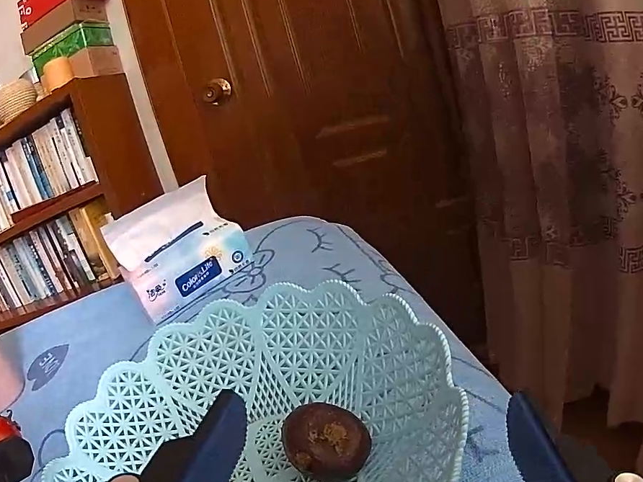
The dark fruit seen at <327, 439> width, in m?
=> Approximately 0.043 m.
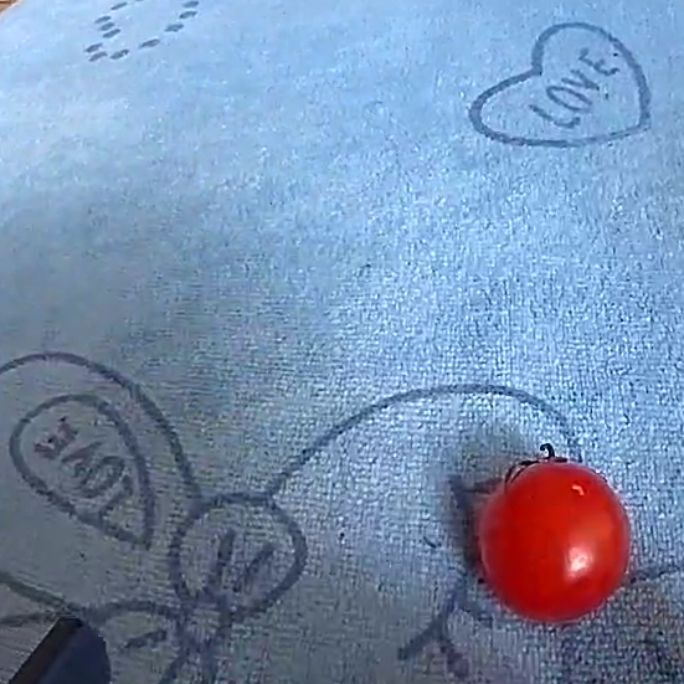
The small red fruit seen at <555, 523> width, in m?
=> Approximately 0.026 m.
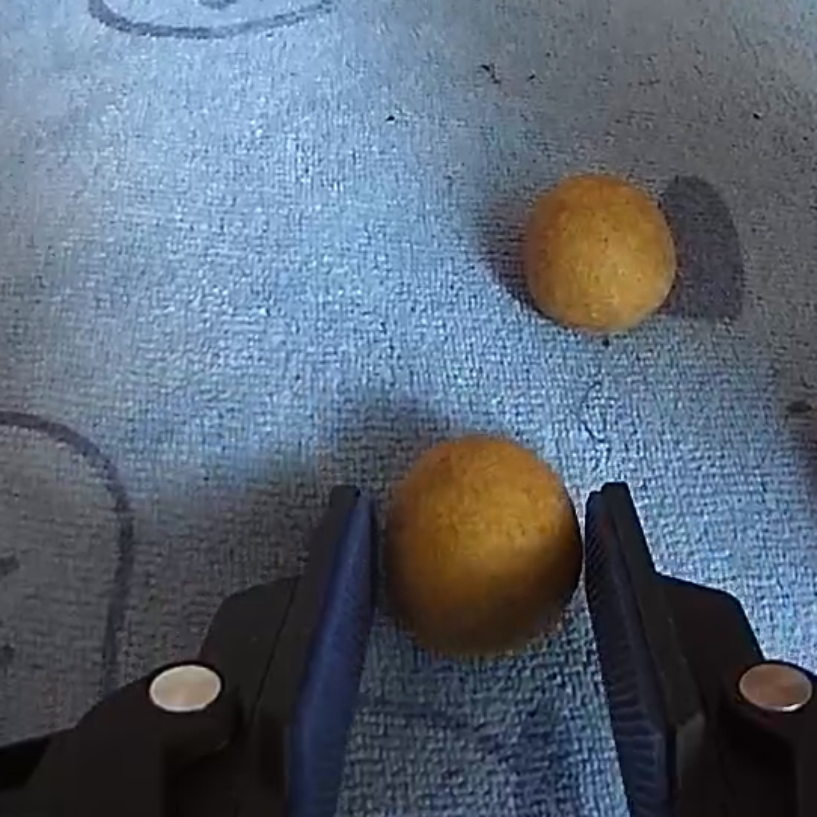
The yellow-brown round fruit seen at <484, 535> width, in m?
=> Approximately 0.025 m.
